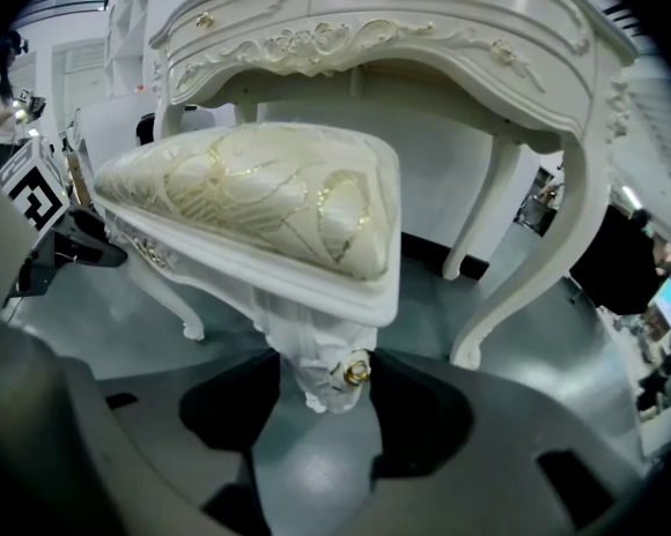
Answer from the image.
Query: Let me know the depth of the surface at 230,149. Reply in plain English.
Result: 6.5 centimeters, roughly.
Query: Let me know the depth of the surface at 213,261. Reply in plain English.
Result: That's 8.1 centimeters.
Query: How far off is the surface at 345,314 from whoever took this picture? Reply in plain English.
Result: 7.2 centimeters from the camera.
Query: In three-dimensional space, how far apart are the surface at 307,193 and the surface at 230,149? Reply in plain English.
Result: Straight line: 4.8 centimeters.
